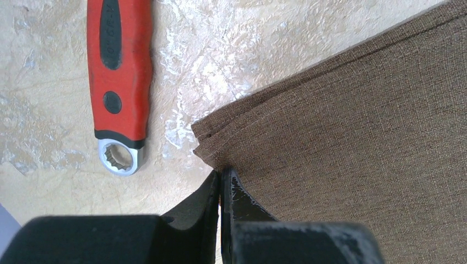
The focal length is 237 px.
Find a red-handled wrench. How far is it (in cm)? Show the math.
Location: (118, 72)
Opposite edges: (90, 88), (150, 88)
Span in pixels = 150 - 90 = 60 px
Physical span ≈ 3.5 cm
Depth = focal length × physical span / span in pixels = 237 × 3.5 / 60 = 13.8 cm
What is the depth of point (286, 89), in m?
0.14
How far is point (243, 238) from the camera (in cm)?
3.2
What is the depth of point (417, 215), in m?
0.15
